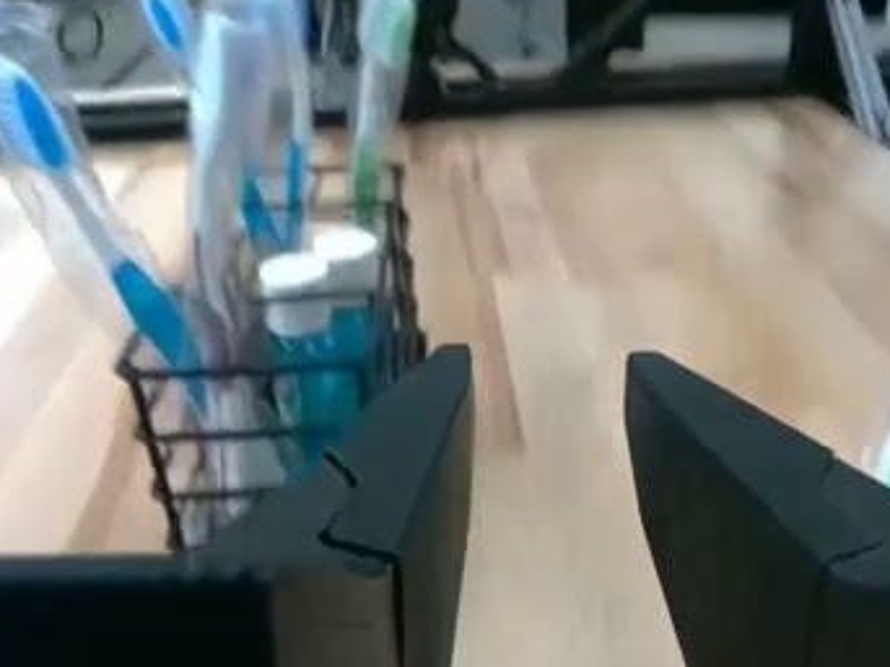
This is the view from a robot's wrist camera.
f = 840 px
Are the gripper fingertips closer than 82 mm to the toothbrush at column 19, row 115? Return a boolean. false
